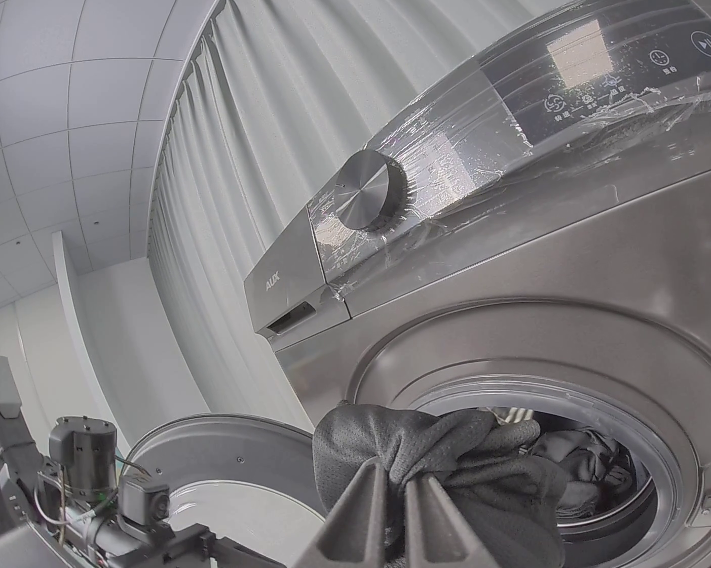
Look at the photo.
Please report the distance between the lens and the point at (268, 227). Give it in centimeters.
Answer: ~118.7 centimeters
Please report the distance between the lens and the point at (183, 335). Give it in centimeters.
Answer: ~318.2 centimeters
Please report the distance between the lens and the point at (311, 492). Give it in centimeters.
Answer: ~28.0 centimeters
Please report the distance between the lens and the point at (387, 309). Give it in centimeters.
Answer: ~21.8 centimeters
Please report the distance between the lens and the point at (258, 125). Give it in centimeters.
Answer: ~111.1 centimeters
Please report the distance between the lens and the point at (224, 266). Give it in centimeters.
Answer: ~165.0 centimeters
